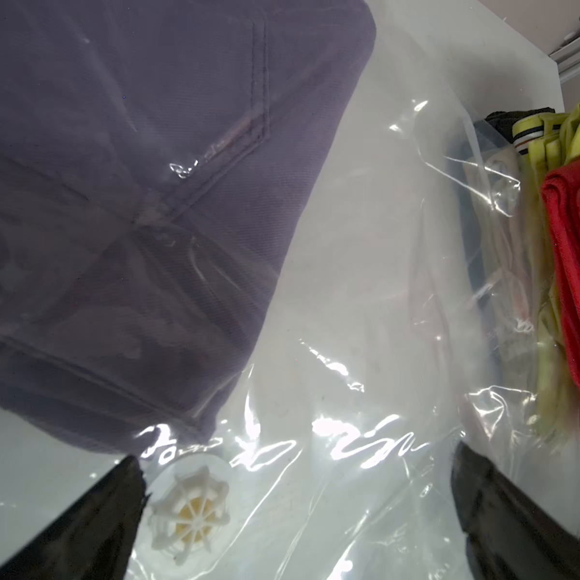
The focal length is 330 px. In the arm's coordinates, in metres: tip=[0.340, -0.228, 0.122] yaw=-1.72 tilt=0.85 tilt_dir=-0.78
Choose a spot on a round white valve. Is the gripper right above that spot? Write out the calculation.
Round white valve: pixel (192, 507)
Spot straight below the gripper: (194, 411)
Error right in the image ≈ 0.002 m
Error up in the image ≈ -0.046 m
Image right, in the arm's axes = (cos(yaw), sin(yaw)) = (cos(-1.72), sin(-1.72)) = (-0.149, -0.989)
Image up, in the arm's axes = (-sin(yaw), cos(yaw)) = (0.989, -0.149)
Move = error right · image right + error up · image up = 0.002 · (-0.149, -0.989) + (-0.046) · (0.989, -0.149) = (-0.046, 0.005) m
Target = tip + move = (0.340, -0.228) + (-0.046, 0.005) = (0.294, -0.223) m
Distance to move = √((-0.046)² + 0.005²) = 0.046 m
Lined up (within 0.02 m)? 0.046 ≥ 0.02, so no
